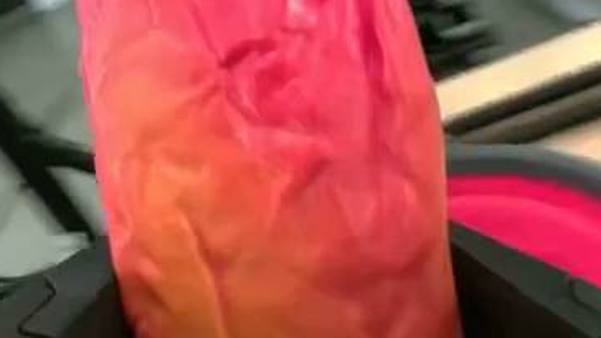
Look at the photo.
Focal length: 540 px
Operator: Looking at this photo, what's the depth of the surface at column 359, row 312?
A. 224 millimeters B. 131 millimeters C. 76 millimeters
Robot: C.
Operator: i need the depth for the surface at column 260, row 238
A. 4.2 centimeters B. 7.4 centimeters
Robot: B.
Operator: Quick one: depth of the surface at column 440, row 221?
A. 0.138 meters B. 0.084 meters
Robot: B.
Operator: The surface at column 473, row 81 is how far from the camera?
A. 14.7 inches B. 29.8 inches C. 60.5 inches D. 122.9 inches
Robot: B.
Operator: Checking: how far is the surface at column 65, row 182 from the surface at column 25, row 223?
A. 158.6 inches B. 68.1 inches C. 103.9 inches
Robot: C.
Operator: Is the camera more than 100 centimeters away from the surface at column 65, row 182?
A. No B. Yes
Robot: A.
